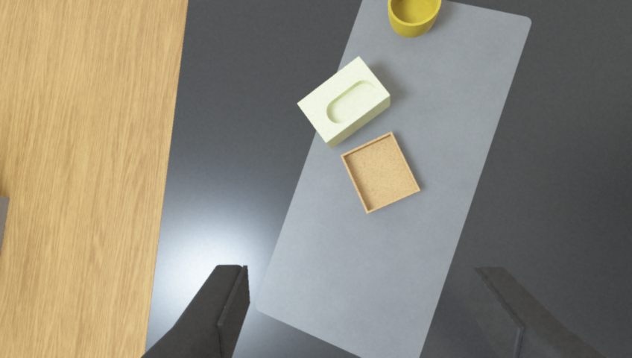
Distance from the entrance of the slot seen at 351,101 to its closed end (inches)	0.5 inches
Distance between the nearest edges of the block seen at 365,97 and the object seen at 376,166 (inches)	0.6 inches
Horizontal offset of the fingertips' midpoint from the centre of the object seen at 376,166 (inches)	2.8 inches
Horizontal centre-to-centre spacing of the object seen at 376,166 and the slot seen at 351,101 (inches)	3.3 inches
